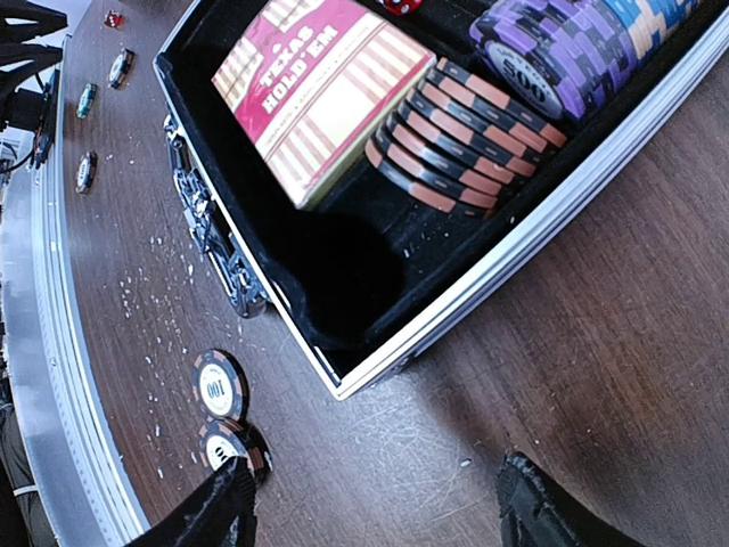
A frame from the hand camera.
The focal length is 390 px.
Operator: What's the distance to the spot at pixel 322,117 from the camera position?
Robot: 0.118 metres.
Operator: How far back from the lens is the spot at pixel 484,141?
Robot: 0.077 metres.
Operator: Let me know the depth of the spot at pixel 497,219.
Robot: 0.091 metres.
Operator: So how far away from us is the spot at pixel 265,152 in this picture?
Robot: 0.131 metres.
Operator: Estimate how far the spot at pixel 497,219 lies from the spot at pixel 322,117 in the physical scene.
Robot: 0.065 metres.
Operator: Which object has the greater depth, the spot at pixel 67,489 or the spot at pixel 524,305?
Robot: The spot at pixel 67,489.
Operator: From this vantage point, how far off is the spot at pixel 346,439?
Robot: 0.139 metres.
